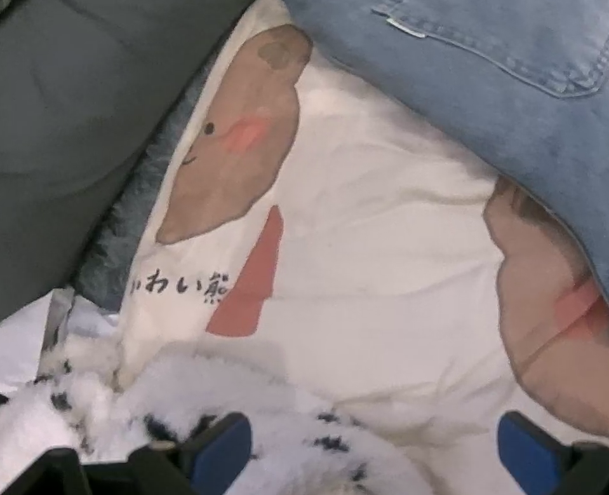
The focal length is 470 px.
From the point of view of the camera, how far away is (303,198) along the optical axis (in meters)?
0.33

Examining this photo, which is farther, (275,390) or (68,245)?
(68,245)

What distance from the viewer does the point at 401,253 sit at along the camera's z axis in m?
0.29

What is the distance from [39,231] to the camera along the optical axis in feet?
1.12

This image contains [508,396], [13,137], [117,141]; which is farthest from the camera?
[117,141]

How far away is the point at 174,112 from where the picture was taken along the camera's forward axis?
0.42m

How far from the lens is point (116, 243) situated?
415mm

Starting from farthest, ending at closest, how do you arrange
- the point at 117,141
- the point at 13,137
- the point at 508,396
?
the point at 117,141 > the point at 13,137 > the point at 508,396

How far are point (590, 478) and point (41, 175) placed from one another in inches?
14.85

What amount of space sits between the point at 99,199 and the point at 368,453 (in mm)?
309

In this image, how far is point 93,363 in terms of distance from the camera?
35.2 centimetres

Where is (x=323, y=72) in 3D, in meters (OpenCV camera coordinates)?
(0.012, -0.138, 0.355)

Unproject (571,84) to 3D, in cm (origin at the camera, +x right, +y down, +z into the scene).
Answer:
(16.2, -10.7, 24.9)

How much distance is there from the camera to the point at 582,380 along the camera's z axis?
223 mm

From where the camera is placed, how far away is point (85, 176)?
0.36m

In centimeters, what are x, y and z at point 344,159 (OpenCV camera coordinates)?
(2.7, -6.2, 32.5)

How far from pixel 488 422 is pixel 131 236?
0.33 m

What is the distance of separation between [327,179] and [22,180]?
0.768ft

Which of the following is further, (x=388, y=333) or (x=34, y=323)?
(x=34, y=323)

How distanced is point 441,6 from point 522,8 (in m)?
0.06

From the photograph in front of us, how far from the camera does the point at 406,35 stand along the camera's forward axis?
0.29 m

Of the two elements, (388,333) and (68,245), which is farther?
(68,245)

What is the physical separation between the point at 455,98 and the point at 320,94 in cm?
11.3
